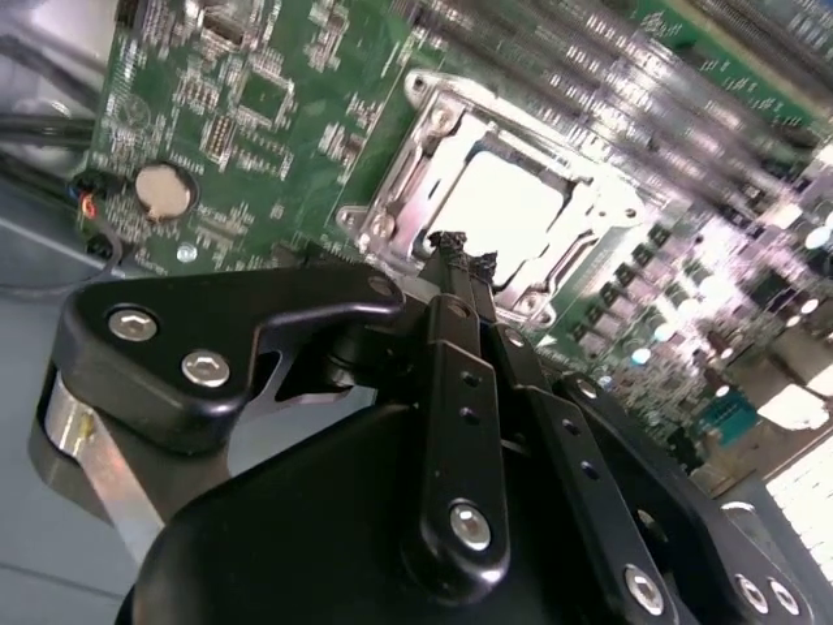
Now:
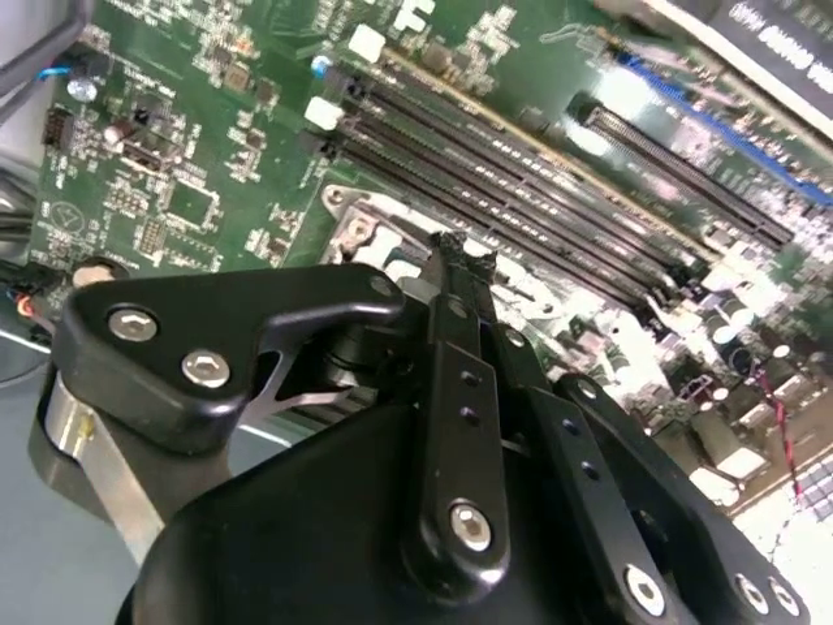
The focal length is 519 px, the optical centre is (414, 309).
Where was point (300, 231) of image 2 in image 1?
[377, 125]
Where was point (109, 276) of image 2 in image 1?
[175, 178]
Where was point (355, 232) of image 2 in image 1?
[439, 121]
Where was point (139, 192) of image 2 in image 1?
[211, 83]
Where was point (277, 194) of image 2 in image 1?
[357, 83]
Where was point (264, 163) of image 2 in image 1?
[345, 47]
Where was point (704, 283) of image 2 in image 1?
[803, 175]
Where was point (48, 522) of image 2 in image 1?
hidden
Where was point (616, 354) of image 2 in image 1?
[698, 268]
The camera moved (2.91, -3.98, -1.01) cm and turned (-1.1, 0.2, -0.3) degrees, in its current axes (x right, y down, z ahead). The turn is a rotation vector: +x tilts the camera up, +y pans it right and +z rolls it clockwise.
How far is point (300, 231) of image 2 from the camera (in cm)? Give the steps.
Match in image 1: (377, 125)
Lens distortion: small
Without the rotation = (377, 125) rotated by (1.1, -0.2, 0.3) degrees = (376, 113)
Shift in y = 113 − 231 = -118 px
Pixels from centre = 113 − 309 = -196 px
Depth = (focal length × move down − pixels from centre × move ahead) / shift = (519 × (-3.98) − (-196) × (-1.01)) / (-118) = (-2065.62 − 197.96) / (-118) = -2263.58 / (-118) = 19.2 cm
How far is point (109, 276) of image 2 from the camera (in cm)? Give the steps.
Match in image 1: (175, 178)
Lens distortion: small
Without the rotation = (175, 178) rotated by (1.1, -0.2, 0.3) degrees = (172, 166)
Shift in y = 166 − 276 = -110 px
Pixels from centre = 166 − 309 = -143 px
Depth = (focal length × move down − pixels from centre × move ahead) / shift = (519 × (-3.98) − (-143) × (-1.01)) / (-110) = (-2065.62 − 144.43) / (-110) = -2210.05 / (-110) = 20.1 cm
